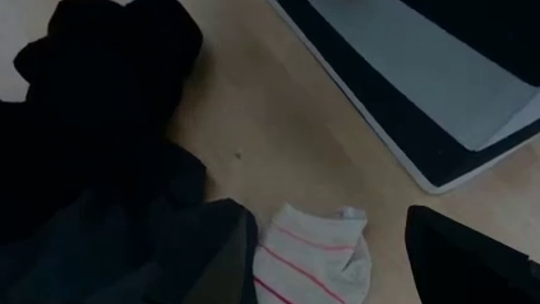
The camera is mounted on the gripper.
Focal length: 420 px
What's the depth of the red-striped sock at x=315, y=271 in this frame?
Approximately 265 mm.
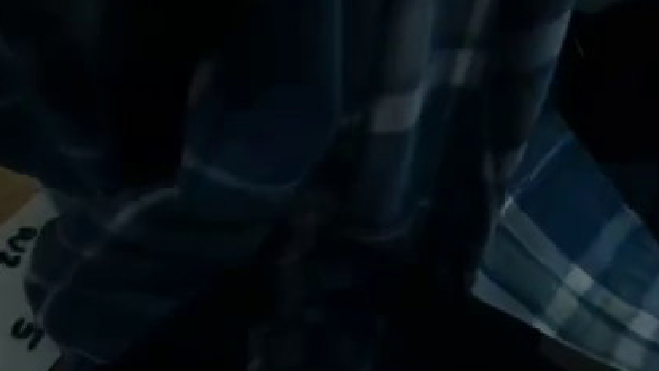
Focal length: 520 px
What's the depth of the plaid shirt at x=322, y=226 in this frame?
Approximately 103 mm.
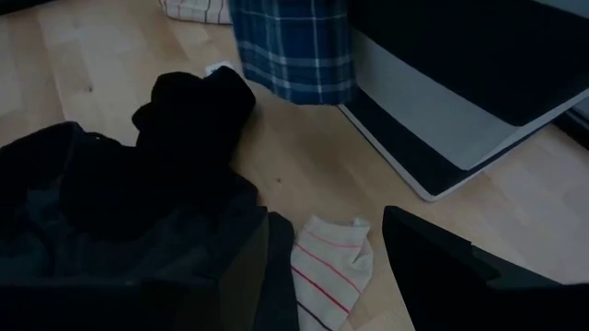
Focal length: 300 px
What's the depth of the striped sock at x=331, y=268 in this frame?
Approximately 271 mm.
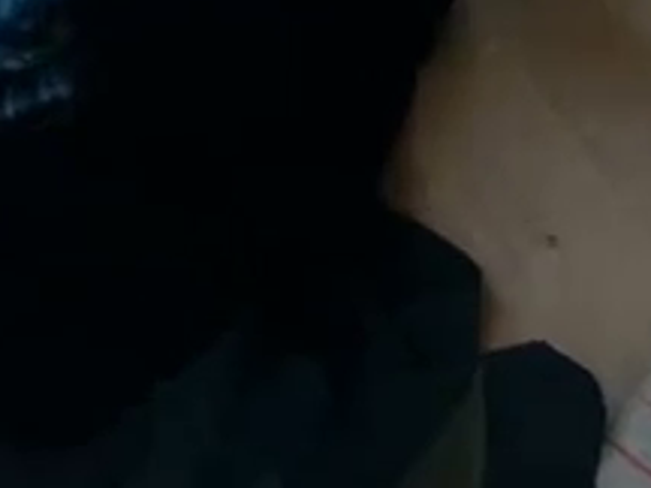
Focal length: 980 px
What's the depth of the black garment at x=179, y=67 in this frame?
Approximately 308 mm.
